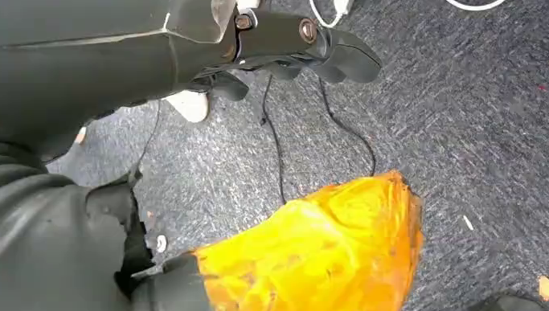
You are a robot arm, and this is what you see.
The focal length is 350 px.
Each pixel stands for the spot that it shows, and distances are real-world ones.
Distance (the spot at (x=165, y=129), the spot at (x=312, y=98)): 56.2cm
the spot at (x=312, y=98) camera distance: 82.3cm
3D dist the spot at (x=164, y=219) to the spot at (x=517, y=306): 89.9cm
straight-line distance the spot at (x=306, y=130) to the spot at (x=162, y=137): 56.0cm
